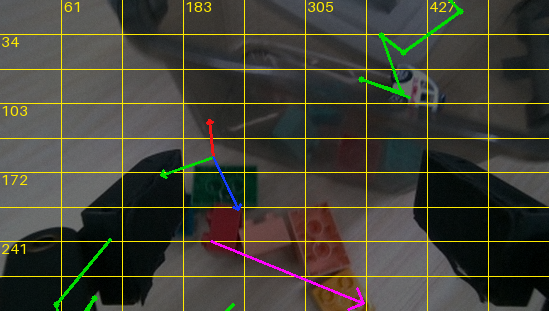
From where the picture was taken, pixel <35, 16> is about 31.2 centimeters away.
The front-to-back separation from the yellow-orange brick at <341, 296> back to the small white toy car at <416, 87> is 4.2 centimeters.
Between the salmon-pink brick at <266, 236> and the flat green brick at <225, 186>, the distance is 5.2 centimeters.
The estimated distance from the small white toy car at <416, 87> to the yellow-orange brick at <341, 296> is 17.2 centimeters.
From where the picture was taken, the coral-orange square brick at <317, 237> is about 22.4 centimeters away.
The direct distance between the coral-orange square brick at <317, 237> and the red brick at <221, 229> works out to 7.1 centimeters.
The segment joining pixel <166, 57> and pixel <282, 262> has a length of 16.4 centimeters.
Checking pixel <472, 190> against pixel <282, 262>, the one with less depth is pixel <472, 190>.
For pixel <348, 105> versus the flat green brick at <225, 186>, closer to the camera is pixel <348, 105>.
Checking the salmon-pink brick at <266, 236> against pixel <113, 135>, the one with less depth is the salmon-pink brick at <266, 236>.
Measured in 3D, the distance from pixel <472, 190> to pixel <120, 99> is 28.4 centimeters.
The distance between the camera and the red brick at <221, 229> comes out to 20.5 centimeters.
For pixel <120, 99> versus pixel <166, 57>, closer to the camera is pixel <166, 57>.
